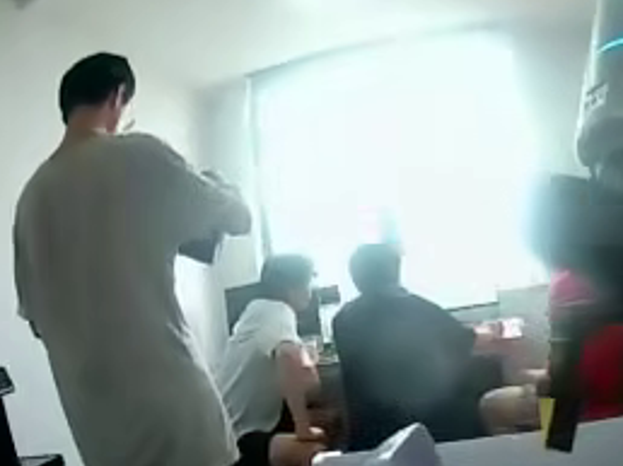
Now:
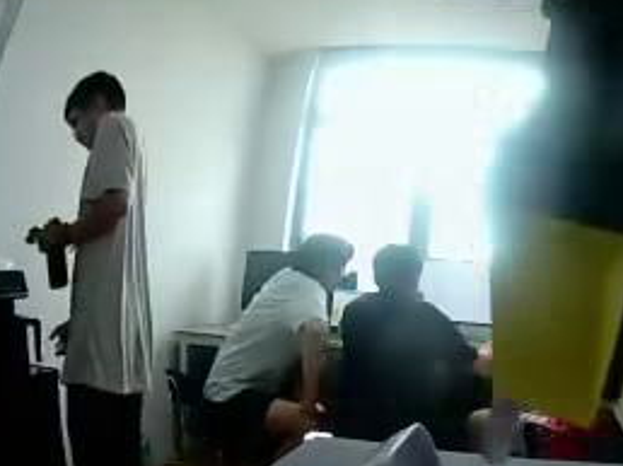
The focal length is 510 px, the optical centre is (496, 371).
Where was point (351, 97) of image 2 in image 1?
[294, 112]
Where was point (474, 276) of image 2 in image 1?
[460, 257]
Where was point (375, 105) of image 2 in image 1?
[317, 114]
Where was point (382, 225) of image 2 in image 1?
[349, 234]
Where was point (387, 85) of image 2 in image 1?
[324, 92]
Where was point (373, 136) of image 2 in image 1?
[322, 145]
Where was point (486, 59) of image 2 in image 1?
[416, 43]
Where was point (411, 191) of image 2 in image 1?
[373, 190]
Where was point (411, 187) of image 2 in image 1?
[372, 186]
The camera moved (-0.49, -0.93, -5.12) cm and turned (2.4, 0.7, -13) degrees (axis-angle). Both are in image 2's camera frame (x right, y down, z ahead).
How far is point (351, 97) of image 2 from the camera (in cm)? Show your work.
Same point in image 1: (294, 112)
Lens distortion: too large to triangulate
Depth: about 279.7 cm
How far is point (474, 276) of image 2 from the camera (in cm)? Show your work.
Same point in image 1: (460, 257)
Lens distortion: small
Corrected for the turn = (460, 257) rotated by (-2.4, -0.7, 13) degrees = (478, 273)
Parallax in x = 478 - 474 = 4 px, too small to triangulate
Depth: about 287.1 cm
